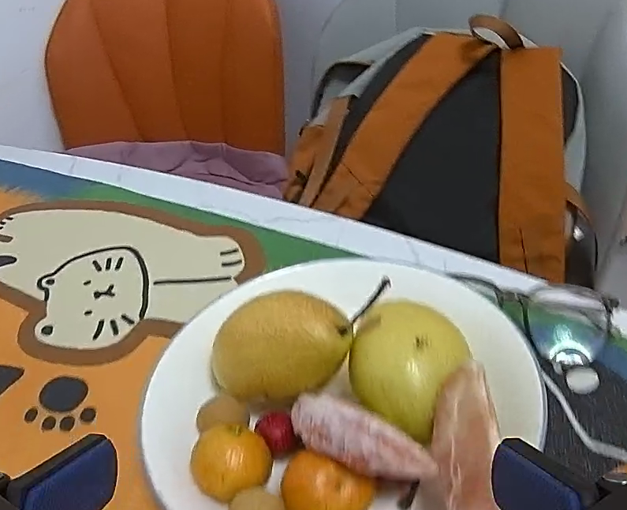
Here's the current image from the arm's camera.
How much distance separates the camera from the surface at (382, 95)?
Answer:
681 millimeters
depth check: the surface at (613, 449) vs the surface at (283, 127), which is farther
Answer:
the surface at (283, 127)
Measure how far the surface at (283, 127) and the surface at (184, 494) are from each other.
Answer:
881 millimeters
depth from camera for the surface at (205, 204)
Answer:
525 millimeters
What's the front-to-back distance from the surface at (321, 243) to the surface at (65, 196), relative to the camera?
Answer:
116 millimeters
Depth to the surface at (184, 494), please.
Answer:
259 millimeters
